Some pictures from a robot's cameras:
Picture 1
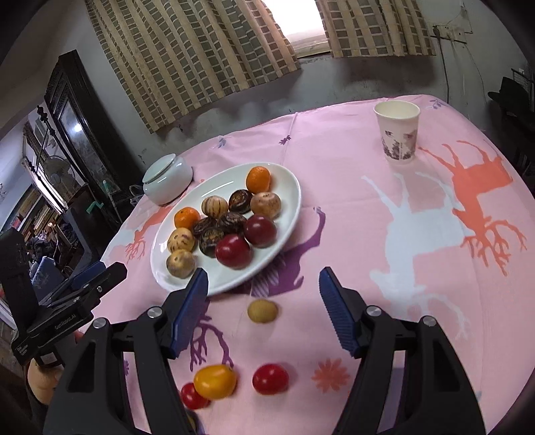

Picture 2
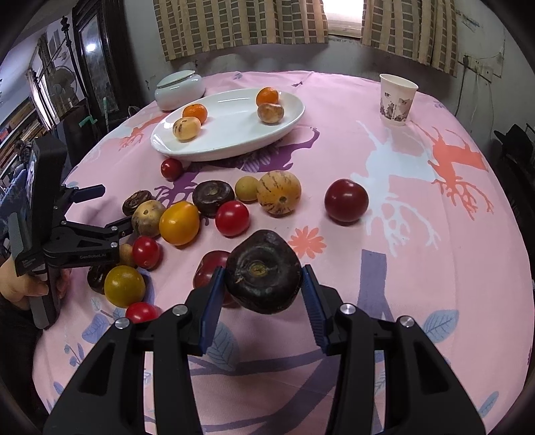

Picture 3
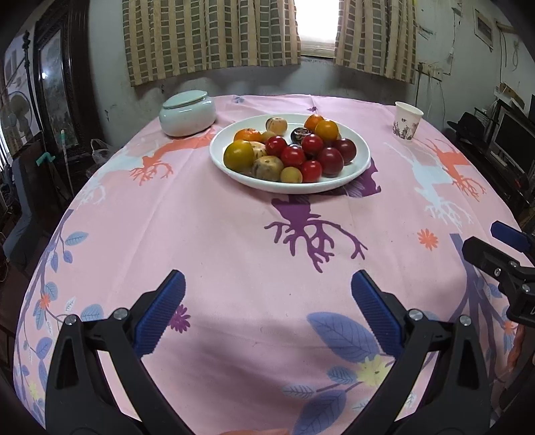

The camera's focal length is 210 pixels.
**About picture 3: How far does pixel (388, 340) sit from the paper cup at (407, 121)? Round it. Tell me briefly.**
Roughly 46 cm in a straight line.

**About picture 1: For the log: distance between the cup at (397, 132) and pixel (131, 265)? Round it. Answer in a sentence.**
My estimate is 52 cm.

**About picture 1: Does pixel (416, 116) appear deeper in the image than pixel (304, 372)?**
yes

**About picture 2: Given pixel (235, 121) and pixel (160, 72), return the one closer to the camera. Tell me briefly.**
Pixel (235, 121).

